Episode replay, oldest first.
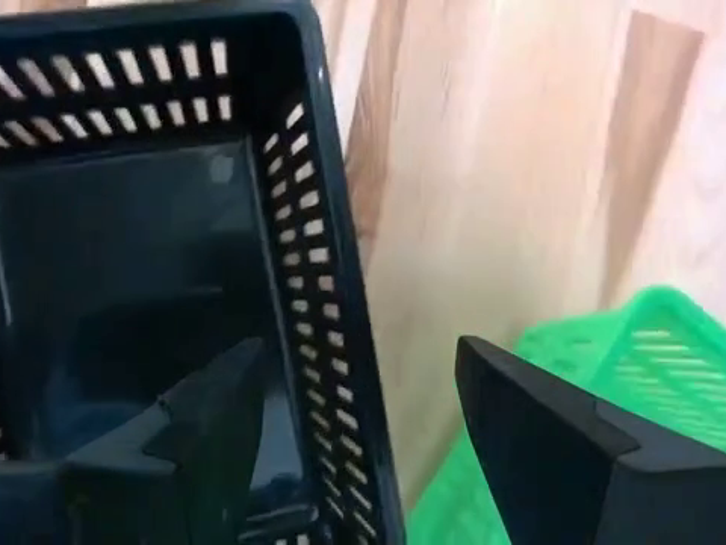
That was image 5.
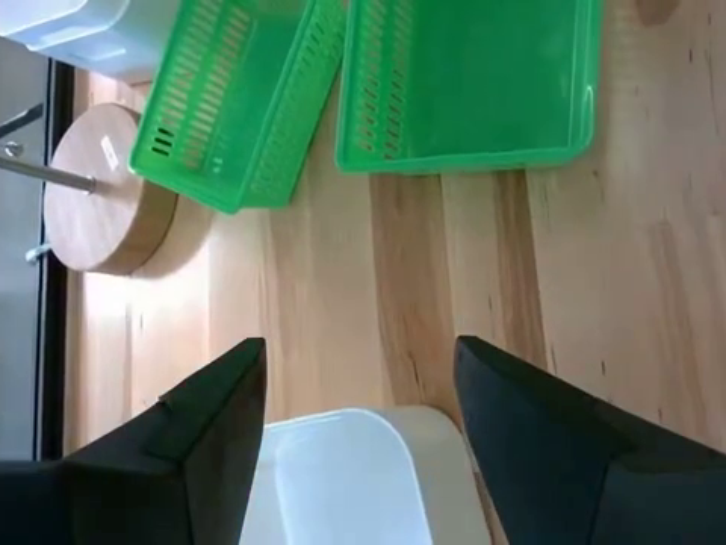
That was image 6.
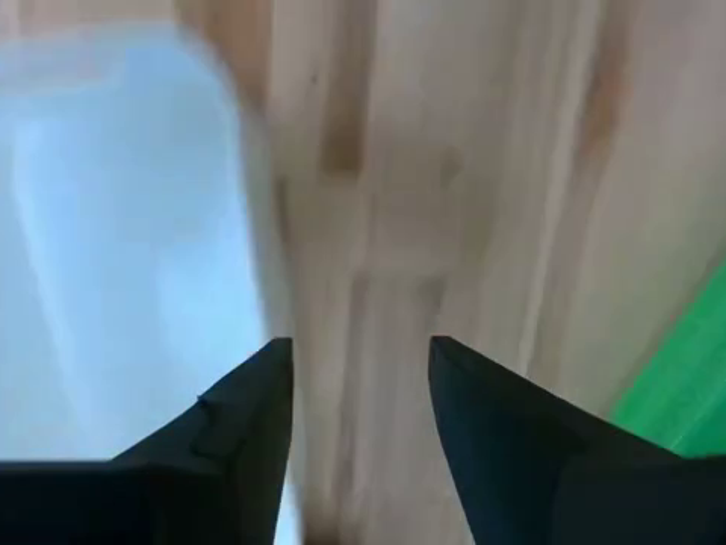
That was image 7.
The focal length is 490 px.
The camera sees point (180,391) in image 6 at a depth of 0.075 metres.
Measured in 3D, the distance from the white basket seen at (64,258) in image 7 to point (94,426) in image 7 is 0.095 metres.
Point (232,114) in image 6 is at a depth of 0.361 metres.
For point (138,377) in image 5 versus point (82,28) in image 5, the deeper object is point (138,377) in image 5.
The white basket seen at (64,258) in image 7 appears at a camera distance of 0.234 metres.
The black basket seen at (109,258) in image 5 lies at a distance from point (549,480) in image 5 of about 0.134 metres.
